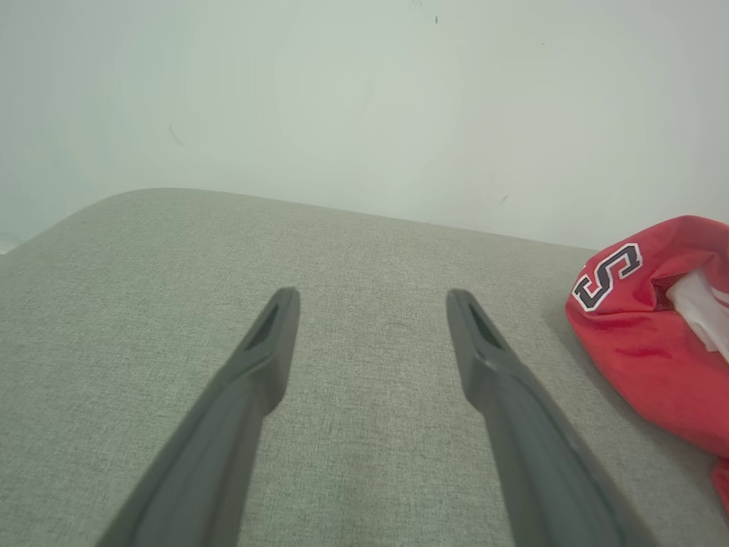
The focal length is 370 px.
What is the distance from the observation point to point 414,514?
175mm

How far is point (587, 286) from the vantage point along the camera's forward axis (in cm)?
28.4

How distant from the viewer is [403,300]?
0.996 ft

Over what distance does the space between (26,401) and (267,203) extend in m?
0.323

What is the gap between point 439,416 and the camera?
21.8 cm

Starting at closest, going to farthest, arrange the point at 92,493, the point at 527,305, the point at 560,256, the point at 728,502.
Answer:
1. the point at 92,493
2. the point at 728,502
3. the point at 527,305
4. the point at 560,256

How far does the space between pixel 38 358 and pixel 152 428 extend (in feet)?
0.314

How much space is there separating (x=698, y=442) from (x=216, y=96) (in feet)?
2.273

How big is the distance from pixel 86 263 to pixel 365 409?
26.6 centimetres

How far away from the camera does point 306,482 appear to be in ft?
0.588

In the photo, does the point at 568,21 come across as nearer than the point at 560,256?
No

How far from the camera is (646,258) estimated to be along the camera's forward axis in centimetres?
27.1

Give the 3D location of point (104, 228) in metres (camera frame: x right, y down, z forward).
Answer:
(-0.260, -0.045, 0.358)

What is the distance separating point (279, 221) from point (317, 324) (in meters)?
0.183

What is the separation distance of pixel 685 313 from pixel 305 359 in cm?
26.8

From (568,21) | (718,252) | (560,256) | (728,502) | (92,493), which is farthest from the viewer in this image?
(568,21)

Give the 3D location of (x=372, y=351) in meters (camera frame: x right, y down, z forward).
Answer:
(0.006, 0.054, 0.253)

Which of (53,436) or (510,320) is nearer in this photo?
(53,436)

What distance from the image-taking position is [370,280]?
32.3cm

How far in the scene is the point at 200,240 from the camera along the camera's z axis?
349mm

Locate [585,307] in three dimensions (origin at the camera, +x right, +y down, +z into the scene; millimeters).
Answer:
(167, 26, 276)

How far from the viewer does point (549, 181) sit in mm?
642
